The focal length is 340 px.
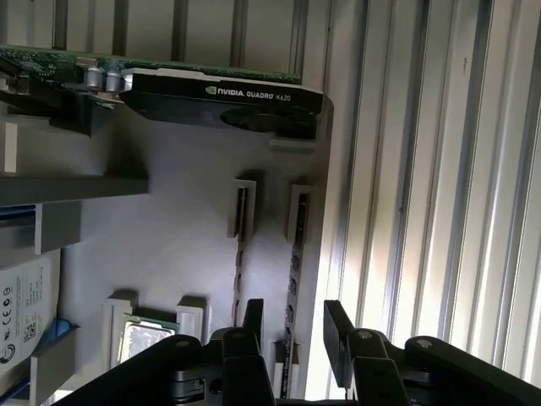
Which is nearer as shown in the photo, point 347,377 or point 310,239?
point 347,377

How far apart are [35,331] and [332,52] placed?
0.253 metres

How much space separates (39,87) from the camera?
16.9 centimetres

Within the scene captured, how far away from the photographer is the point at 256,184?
216 millimetres

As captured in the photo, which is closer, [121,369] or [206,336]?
[121,369]

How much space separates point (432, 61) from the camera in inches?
8.44

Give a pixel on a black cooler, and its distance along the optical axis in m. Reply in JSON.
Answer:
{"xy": [220, 93], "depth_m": 0.141}

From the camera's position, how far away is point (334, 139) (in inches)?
8.58

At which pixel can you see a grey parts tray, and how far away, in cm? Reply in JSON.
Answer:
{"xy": [177, 220], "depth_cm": 21.9}

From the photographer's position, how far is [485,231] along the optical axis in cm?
22.5

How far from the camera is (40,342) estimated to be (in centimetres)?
20.4

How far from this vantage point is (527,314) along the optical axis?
23.0 cm

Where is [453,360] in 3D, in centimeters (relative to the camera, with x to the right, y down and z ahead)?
(5.3, 4.5, 9.7)

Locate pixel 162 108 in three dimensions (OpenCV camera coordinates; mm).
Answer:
(-54, -48, 165)

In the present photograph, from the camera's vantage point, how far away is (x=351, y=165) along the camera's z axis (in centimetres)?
21.9

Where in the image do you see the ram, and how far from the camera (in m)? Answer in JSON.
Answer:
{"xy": [297, 254], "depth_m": 0.214}

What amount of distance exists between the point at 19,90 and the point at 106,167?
65 millimetres

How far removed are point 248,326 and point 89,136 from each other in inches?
6.67

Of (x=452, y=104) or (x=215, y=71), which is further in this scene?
(x=452, y=104)

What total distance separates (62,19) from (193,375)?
0.235 m
